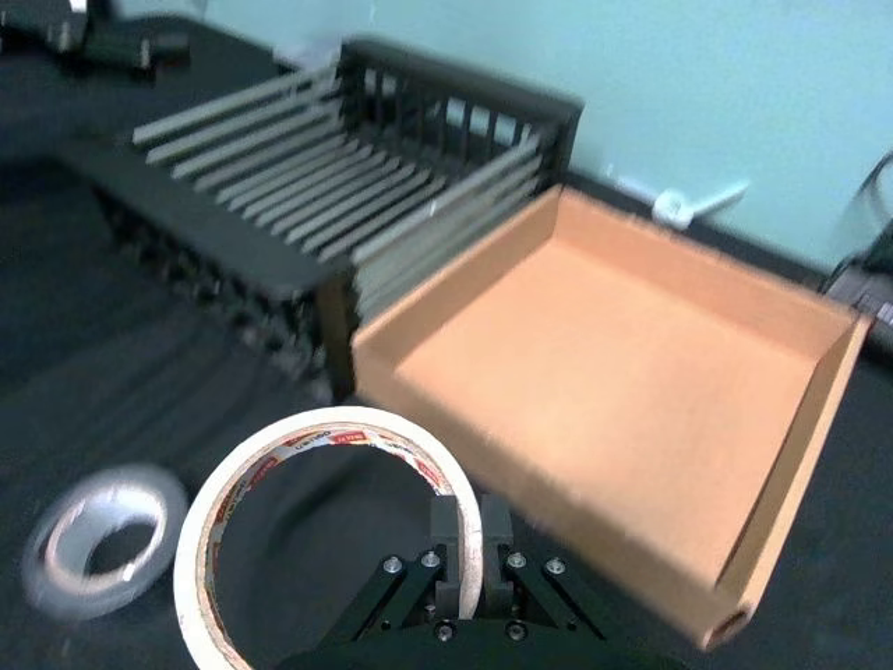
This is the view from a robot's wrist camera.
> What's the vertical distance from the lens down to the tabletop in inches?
It's 9.2 in up.
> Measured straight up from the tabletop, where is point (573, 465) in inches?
It's 0.0 in up.
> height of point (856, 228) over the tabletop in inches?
Its height is 1.5 in.
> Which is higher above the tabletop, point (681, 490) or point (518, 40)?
It's point (518, 40).
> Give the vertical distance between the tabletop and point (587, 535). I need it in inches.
Its height is 0.7 in.
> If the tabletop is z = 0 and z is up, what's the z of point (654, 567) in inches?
Its height is 1.1 in.
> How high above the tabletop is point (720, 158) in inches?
It's 2.0 in up.
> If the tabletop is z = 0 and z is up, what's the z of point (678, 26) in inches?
It's 5.0 in up.
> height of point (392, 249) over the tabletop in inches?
Its height is 2.8 in.
